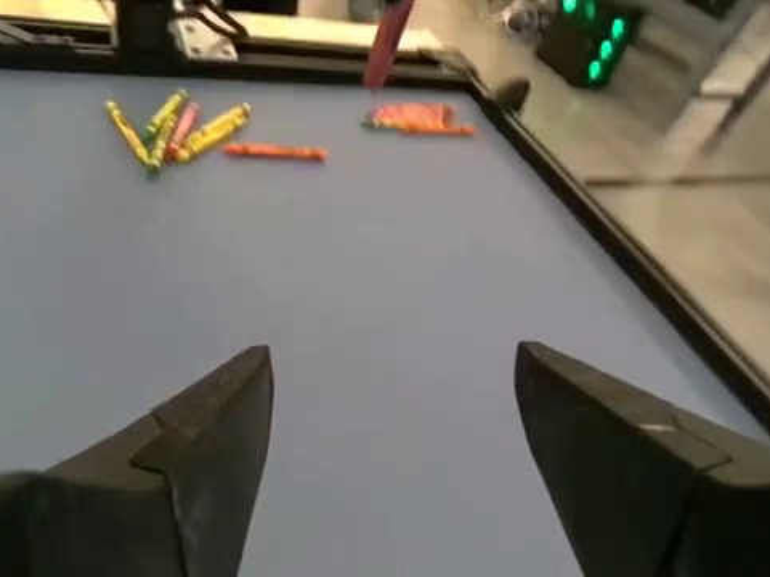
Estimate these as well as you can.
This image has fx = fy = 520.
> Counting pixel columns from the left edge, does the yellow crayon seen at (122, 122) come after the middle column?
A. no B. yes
A.
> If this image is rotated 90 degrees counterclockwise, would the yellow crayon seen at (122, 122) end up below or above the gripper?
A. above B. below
B.
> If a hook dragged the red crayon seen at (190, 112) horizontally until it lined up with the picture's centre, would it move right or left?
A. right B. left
A.
